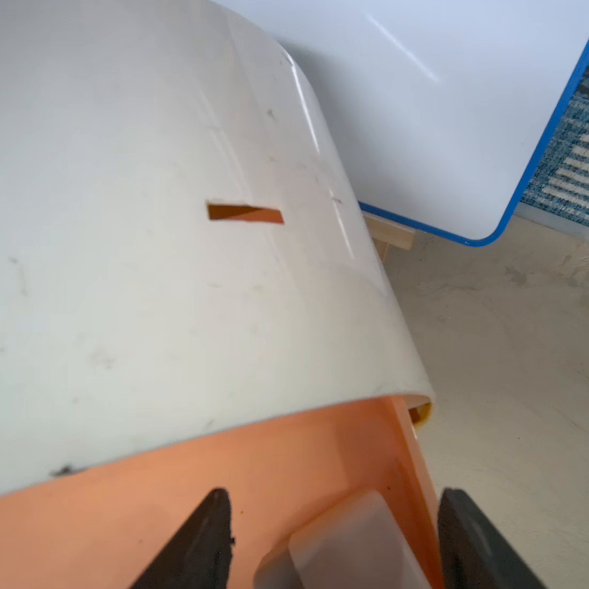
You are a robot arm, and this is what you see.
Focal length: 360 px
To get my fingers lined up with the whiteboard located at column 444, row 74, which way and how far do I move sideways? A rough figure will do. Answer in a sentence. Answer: Laterally, the whiteboard located at column 444, row 74 lies away from the gripper tips by 7 centimeters to the right.
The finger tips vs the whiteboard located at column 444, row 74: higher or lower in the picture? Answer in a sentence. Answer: In the picture, the finger tips appear lower than the whiteboard located at column 444, row 74.
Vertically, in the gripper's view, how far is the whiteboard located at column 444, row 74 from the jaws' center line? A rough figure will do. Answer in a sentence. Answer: In end-effector coordinates, the vertical delta from the gripper's pointing axis to the whiteboard located at column 444, row 74 is 11 centimeters up.
